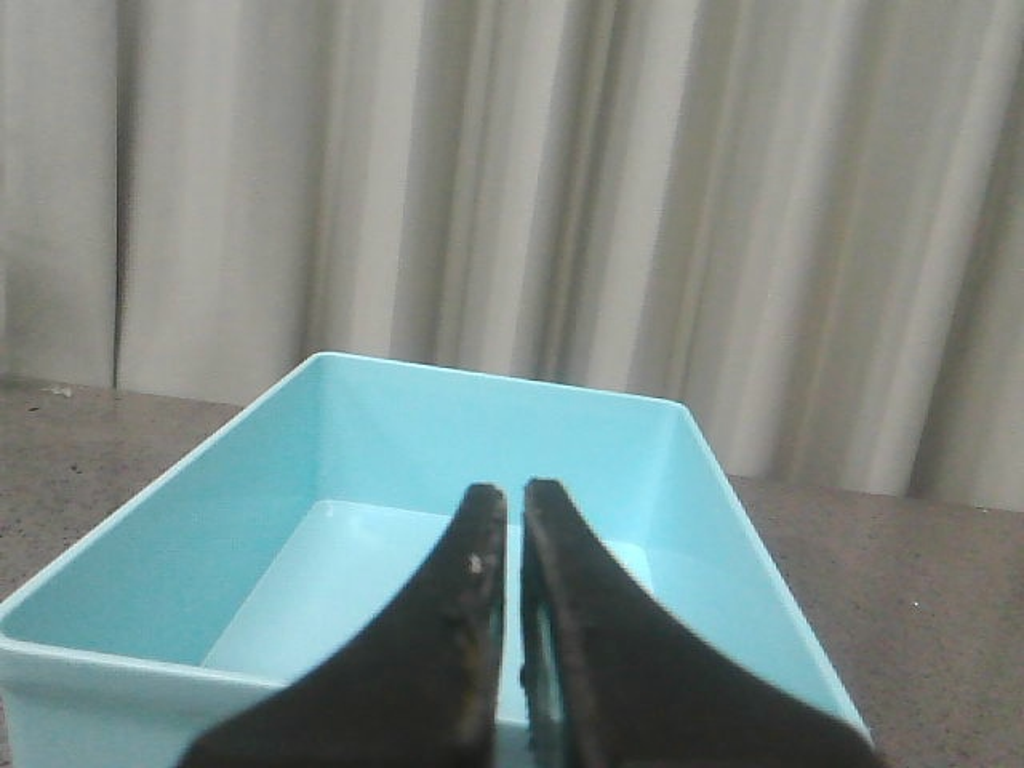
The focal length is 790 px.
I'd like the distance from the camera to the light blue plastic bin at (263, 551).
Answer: 41.5 cm
